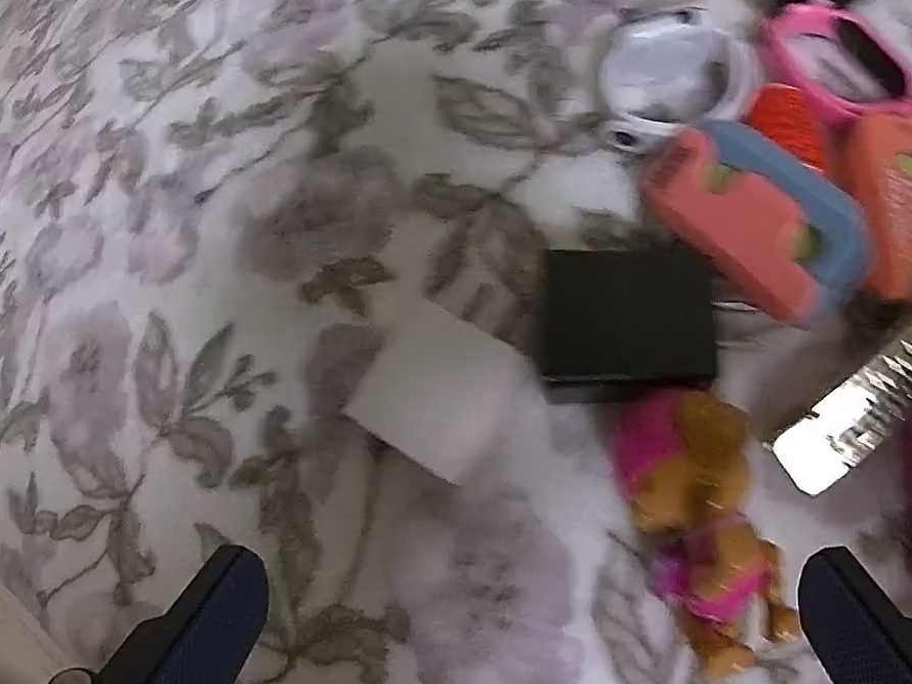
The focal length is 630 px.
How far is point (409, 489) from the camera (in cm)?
19.3
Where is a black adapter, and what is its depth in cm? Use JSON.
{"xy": [627, 329], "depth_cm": 16.8}
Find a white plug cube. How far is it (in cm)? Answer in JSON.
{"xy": [430, 401], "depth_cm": 17.3}
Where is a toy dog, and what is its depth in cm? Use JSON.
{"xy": [702, 524], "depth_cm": 14.9}
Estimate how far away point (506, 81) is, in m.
0.23
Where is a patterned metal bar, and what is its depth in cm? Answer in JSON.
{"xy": [881, 401], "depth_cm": 15.6}
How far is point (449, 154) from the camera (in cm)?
22.0
